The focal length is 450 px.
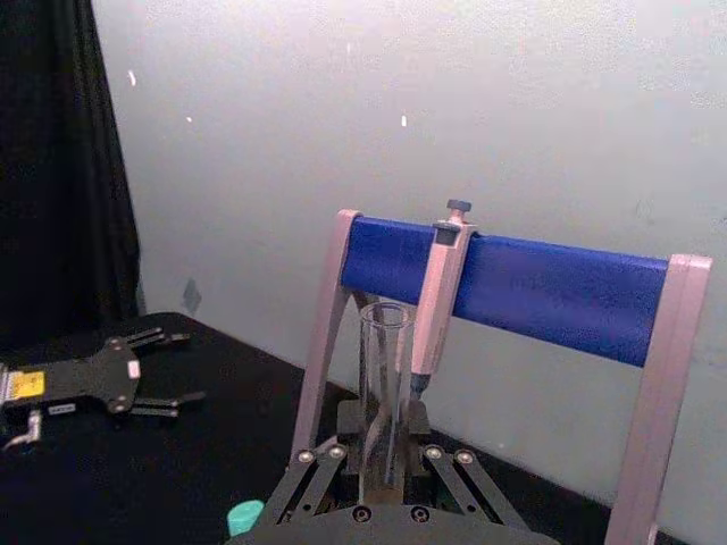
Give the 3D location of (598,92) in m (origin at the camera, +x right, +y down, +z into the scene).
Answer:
(0.197, -0.150, 0.368)

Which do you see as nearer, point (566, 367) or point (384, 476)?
point (384, 476)

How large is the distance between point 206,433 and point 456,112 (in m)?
0.46

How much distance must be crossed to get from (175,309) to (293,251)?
416 mm

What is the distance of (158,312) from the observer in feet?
3.04

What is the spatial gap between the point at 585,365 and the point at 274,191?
1.514 ft

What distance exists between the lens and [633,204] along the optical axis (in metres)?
0.37

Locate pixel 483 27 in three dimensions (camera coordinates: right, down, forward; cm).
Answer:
(11.5, -23.0, 41.6)

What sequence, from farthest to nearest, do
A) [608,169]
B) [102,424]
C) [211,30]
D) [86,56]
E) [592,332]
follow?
[86,56], [211,30], [102,424], [608,169], [592,332]

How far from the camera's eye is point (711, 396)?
362 mm

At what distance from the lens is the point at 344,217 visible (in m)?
0.43

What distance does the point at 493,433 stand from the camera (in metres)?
0.50

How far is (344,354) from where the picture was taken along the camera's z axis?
633 mm

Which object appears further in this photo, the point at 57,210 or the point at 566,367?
the point at 57,210

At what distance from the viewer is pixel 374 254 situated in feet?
1.35

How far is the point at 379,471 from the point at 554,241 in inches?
13.33

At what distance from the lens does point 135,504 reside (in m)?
0.42

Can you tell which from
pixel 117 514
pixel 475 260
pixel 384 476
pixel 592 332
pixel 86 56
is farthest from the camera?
pixel 86 56

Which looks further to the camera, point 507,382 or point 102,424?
point 102,424

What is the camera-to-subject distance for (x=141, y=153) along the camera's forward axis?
0.88m

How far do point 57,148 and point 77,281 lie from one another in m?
0.27

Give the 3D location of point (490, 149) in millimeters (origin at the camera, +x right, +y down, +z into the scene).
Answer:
(126, -121, 437)

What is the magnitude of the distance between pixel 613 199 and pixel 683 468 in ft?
0.79
